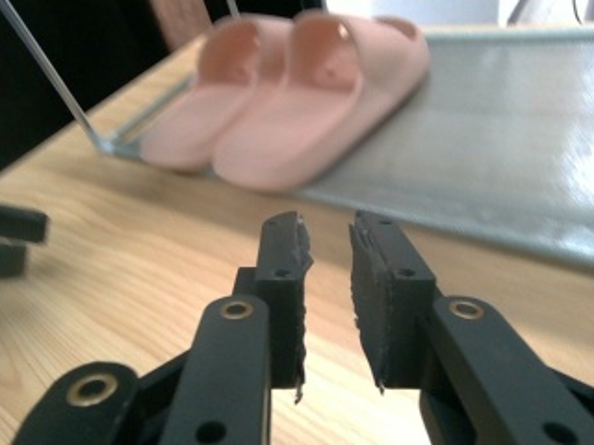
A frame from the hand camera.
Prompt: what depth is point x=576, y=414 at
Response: The depth is 0.048 m.

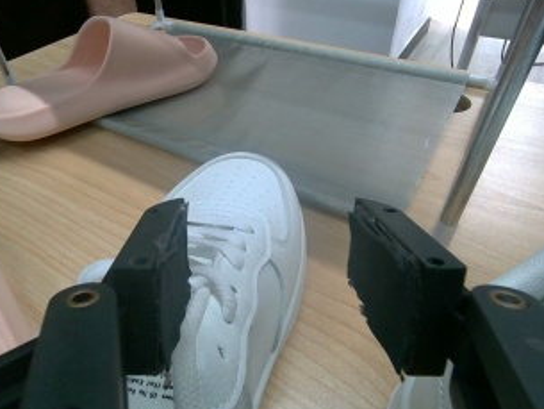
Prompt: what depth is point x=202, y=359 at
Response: The depth is 0.097 m.

